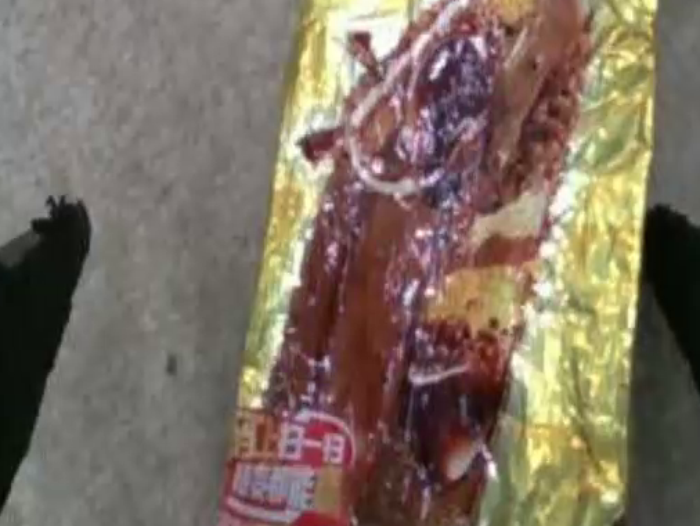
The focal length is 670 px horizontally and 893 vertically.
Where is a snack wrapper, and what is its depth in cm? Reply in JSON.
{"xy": [422, 507], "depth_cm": 11.3}
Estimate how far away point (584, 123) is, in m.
0.111
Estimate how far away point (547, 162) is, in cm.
11.2
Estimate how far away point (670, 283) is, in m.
0.111
